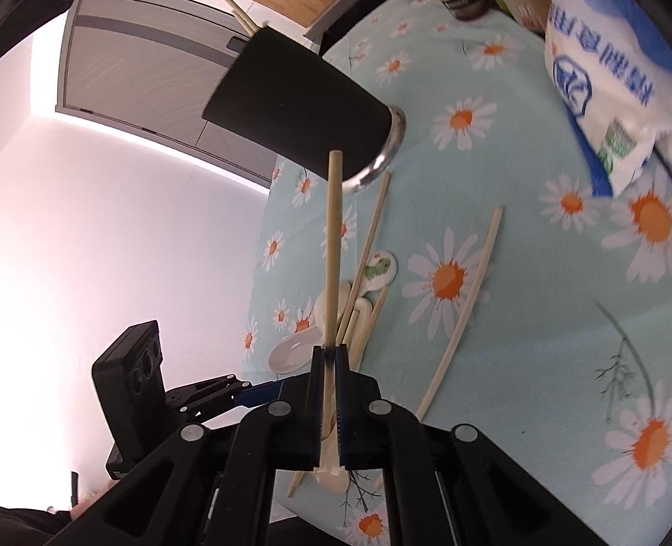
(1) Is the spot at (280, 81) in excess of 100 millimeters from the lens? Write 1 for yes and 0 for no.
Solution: 1
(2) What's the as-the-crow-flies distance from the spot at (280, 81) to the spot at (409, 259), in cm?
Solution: 17 centimeters.
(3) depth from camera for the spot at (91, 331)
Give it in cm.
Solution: 92 centimeters.
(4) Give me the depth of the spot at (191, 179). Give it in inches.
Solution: 58 inches.
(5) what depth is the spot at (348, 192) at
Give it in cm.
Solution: 28 centimeters.
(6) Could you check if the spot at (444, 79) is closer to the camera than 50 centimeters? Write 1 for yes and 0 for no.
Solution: 1
